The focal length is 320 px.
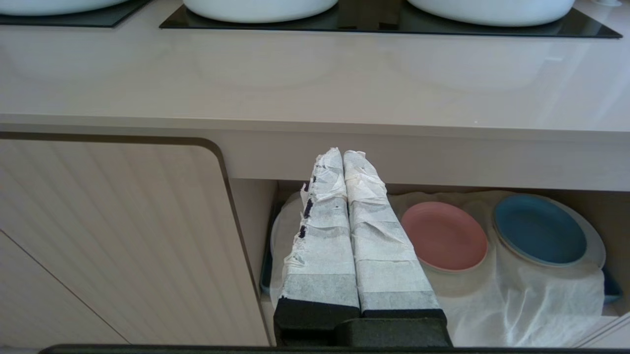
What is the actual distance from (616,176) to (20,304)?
1.175 metres

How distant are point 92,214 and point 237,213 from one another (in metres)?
0.226

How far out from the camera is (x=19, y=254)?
579 mm

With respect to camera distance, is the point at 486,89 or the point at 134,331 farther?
the point at 134,331

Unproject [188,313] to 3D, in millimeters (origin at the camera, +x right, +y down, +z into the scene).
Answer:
(-303, 310, 739)

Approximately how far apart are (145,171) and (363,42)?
1.268ft

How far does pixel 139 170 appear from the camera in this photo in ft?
1.370

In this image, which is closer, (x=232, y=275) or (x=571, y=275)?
(x=232, y=275)

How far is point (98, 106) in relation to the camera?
37.6 cm

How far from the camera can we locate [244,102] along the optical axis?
387 mm

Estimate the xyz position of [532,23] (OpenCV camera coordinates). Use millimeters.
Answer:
(376, -278, 554)

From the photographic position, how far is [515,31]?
22.10 inches

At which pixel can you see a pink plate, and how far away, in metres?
(445,236), 0.760 metres

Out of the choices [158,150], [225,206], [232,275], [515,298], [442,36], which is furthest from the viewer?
[515,298]

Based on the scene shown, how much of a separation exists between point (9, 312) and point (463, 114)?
110.0cm

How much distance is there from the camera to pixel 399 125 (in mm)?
357

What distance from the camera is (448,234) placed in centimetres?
76.6

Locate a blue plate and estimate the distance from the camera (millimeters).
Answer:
[538, 229], 762 millimeters

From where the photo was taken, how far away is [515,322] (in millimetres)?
691
